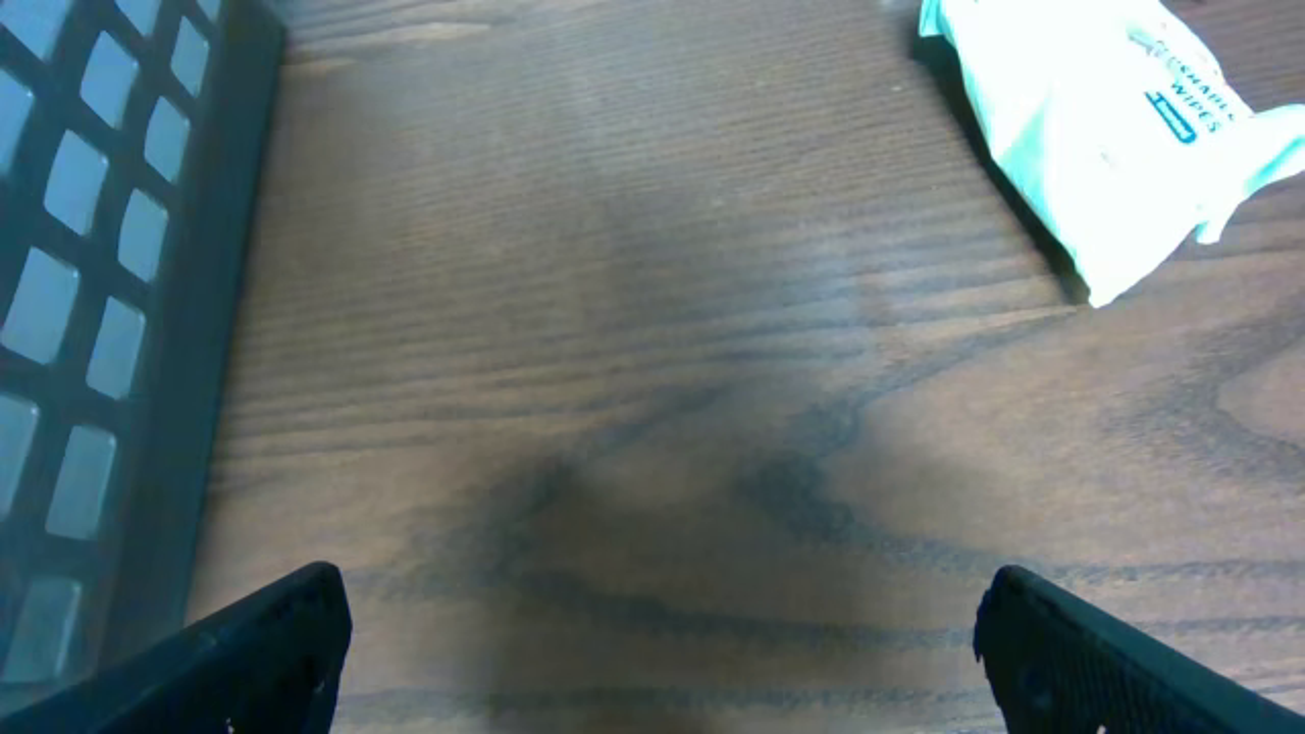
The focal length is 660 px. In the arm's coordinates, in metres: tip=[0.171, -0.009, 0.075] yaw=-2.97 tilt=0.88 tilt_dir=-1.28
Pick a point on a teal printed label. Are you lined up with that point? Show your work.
Teal printed label: at (1185, 133)
Going straight down, the gripper lands at: (698, 631)
Offset right in the image ≈ 0.136 m
Offset up in the image ≈ 0.121 m
Image right, in the arm's axes = (cos(yaw), sin(yaw)) = (cos(-2.97), sin(-2.97)) = (-0.985, -0.171)
Image up, in the arm's axes = (-sin(yaw), cos(yaw)) = (0.171, -0.985)
Move = offset right × image right + offset up × image up = 0.136 × (-0.985, -0.171) + 0.121 × (0.171, -0.985) = (-0.113, -0.142) m
New position = tip + move = (0.171, -0.009) + (-0.113, -0.142) = (0.058, -0.151) m
Length of the move = √((-0.113)² + (-0.142)²) = 0.181 m
Lined up (within 0.02 m)? 0.181 ≥ 0.02, so no
